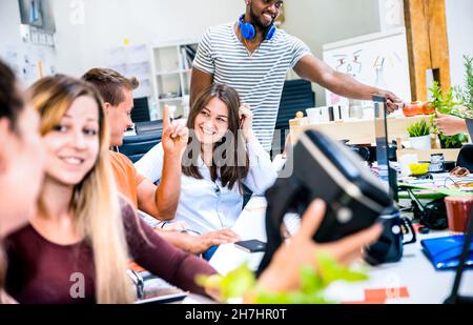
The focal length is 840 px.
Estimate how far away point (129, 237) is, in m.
2.450
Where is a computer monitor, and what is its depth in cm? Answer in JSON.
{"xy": [384, 146], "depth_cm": 316.1}
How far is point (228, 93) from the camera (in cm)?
364.4
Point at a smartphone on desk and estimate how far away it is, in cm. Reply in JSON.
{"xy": [251, 245], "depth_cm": 283.1}
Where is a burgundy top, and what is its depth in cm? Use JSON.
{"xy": [68, 261], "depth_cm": 228.1}
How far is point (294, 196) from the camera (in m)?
1.821
